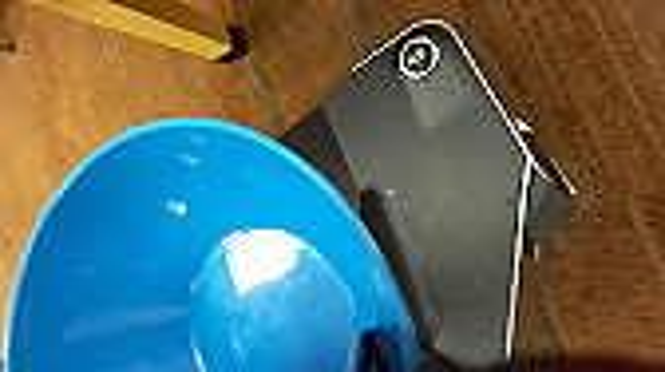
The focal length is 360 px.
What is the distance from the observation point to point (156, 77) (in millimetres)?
1289

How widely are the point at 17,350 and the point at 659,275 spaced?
807 mm

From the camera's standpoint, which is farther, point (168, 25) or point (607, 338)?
point (168, 25)

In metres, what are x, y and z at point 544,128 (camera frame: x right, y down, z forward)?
(0.388, -0.105, 0.653)

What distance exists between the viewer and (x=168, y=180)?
0.531 feet

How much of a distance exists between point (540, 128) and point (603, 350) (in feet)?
1.363

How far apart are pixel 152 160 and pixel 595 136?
2.328 feet

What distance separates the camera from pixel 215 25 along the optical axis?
0.933 meters

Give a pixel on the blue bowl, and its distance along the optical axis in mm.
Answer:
(199, 259), 194 mm

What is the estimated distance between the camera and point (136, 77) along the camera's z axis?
1.361m

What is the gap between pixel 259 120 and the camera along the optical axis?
1027mm

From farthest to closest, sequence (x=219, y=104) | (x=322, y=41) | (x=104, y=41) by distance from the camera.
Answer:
(x=104, y=41)
(x=219, y=104)
(x=322, y=41)

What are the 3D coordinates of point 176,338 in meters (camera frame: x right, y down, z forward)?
(-0.082, 0.080, 0.187)

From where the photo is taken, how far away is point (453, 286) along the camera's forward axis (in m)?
0.472

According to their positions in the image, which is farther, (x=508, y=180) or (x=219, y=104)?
(x=219, y=104)

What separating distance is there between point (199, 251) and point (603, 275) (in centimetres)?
71.2

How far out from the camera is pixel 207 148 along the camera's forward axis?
0.147m

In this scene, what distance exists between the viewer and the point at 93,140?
159.6 cm
